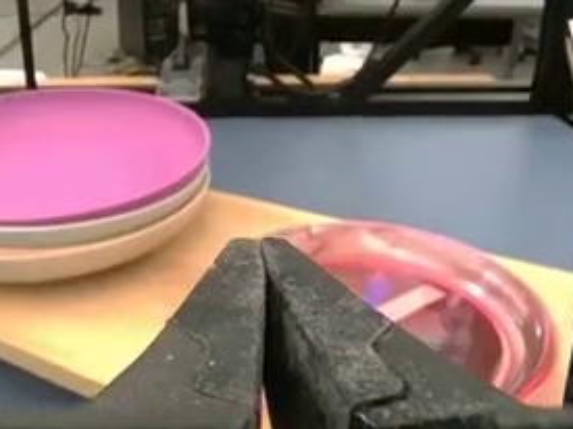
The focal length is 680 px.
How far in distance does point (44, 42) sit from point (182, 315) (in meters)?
4.619

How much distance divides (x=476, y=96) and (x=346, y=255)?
0.476m

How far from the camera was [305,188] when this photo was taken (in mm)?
588

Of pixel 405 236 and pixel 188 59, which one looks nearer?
pixel 405 236

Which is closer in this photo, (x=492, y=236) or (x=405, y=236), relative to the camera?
(x=405, y=236)

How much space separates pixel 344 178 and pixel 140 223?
29.8 centimetres

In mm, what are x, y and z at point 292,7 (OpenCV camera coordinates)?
(4, -175, 563)

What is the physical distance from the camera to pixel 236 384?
63 millimetres

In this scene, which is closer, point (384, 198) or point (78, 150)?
point (78, 150)

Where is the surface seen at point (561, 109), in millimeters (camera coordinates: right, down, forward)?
(303, -119, 788)

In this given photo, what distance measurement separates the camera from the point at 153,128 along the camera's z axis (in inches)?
17.47

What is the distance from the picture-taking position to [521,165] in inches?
25.43

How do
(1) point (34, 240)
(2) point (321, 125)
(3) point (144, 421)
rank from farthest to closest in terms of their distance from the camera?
(2) point (321, 125), (1) point (34, 240), (3) point (144, 421)

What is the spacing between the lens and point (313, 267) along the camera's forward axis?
9.6cm

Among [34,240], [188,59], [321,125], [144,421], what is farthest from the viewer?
[188,59]

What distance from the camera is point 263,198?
0.568 m

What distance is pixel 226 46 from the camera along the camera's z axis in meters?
0.737

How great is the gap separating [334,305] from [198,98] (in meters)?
0.693

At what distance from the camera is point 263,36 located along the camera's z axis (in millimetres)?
741

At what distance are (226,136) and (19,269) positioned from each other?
0.396m

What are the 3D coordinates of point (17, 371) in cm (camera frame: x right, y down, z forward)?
(-14.7, 8.6, 35.8)

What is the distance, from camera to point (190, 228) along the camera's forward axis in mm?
416

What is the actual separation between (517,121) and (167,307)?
1.793 feet
